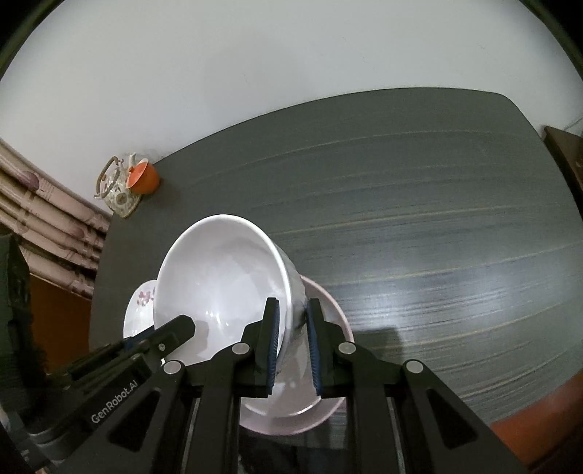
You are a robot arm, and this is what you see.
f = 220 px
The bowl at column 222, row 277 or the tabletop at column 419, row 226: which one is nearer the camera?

the bowl

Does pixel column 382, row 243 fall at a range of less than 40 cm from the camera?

yep

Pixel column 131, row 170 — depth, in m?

about 0.409 m

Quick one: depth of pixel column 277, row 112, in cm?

about 41.5 cm

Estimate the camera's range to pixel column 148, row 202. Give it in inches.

about 18.4 in

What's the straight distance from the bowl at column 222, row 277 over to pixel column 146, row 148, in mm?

about 566 mm

